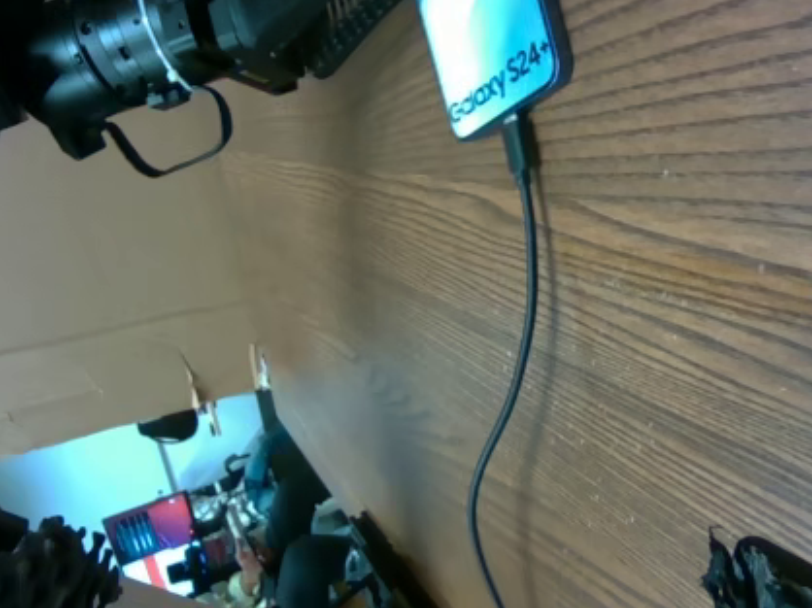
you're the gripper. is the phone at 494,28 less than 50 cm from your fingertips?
yes
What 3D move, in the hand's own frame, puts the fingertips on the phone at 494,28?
right by 2.7 cm; up by 7.8 cm; forward by 20.5 cm
